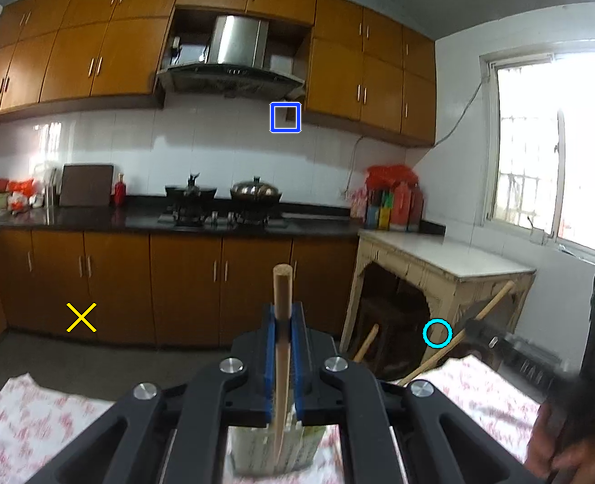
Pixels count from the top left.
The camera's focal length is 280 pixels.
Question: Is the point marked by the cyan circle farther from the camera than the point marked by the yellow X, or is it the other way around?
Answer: the point marked by the yellow X

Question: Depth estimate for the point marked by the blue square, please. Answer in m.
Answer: 1.88 m

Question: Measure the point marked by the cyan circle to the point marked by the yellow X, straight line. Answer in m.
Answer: 1.82 m

